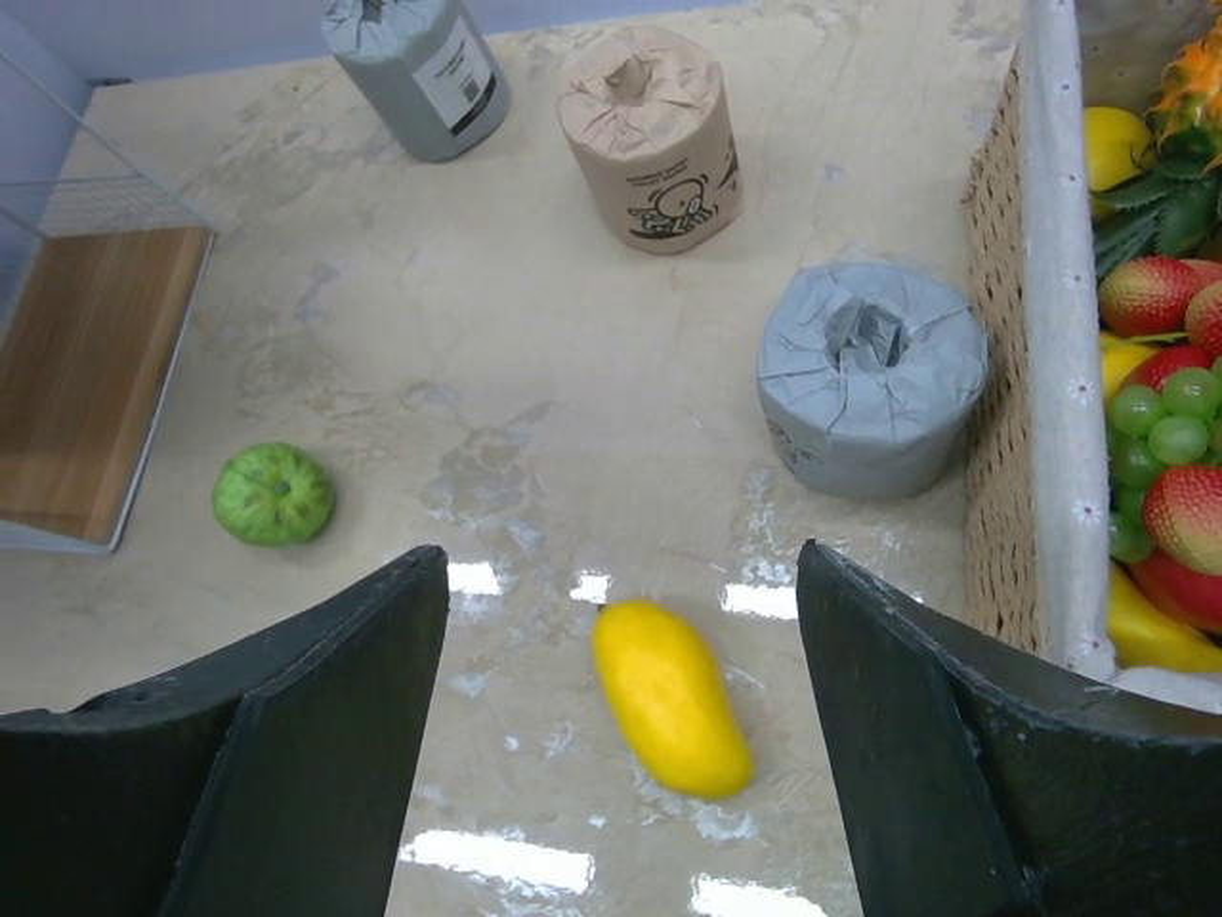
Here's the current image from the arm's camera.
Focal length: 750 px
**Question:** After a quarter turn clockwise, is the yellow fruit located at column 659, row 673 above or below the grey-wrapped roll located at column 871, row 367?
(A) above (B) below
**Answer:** (A)

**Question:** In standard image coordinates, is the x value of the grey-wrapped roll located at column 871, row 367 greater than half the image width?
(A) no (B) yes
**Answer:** (B)

